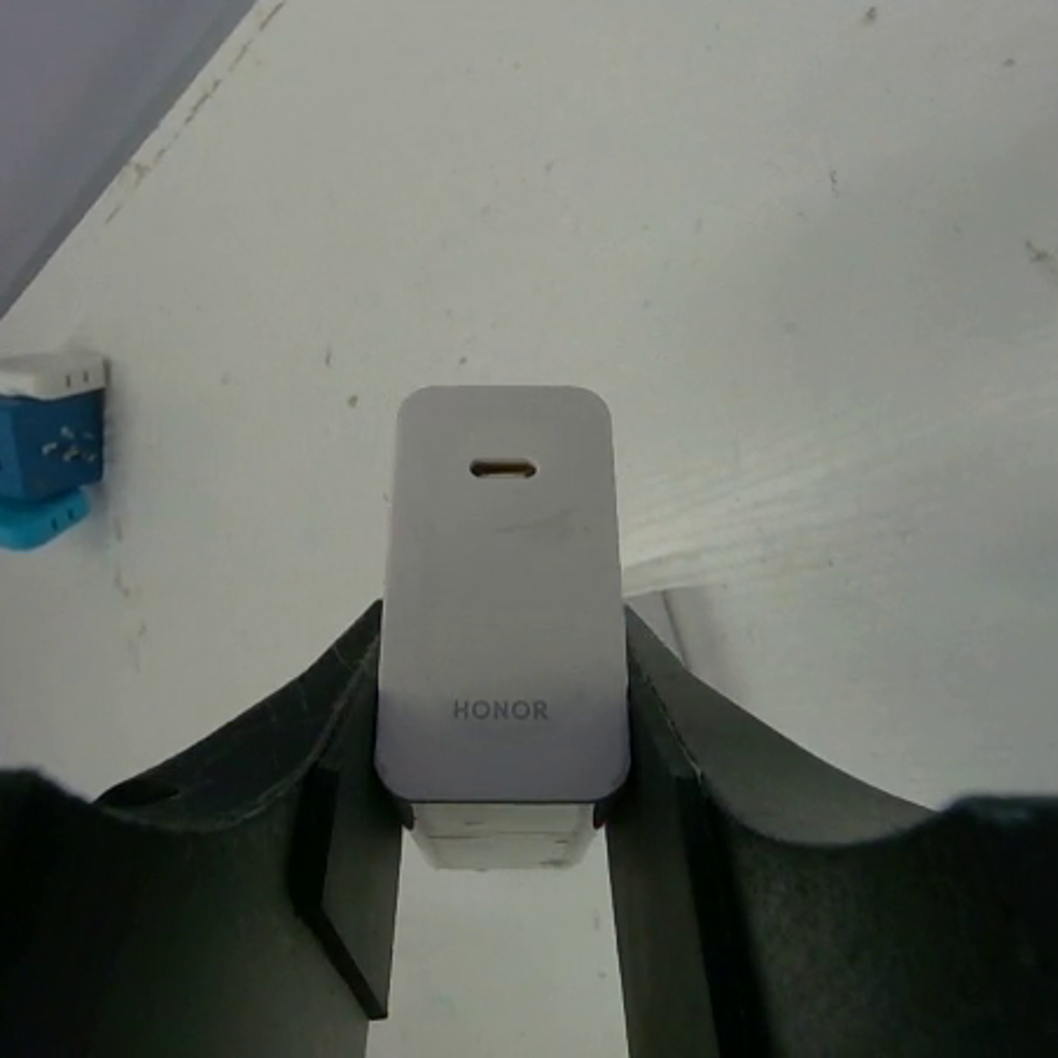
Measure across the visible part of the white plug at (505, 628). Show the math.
True size ≈ 2.8 cm
Opposite edges: (381, 628), (622, 628)
Apparent size = 622 - 381 = 241 px
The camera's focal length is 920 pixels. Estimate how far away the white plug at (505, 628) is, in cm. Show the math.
Depth = focal length * true size / apparent size = 920 * 2.8 / 241 = 10.7 cm
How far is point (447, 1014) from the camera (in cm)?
38.9
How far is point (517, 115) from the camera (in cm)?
33.0
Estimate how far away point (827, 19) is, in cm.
25.1
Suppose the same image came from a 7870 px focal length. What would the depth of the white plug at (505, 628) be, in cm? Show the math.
Depth = focal length * true size / apparent size = 7870 * 2.8 / 241 = 91.4 cm
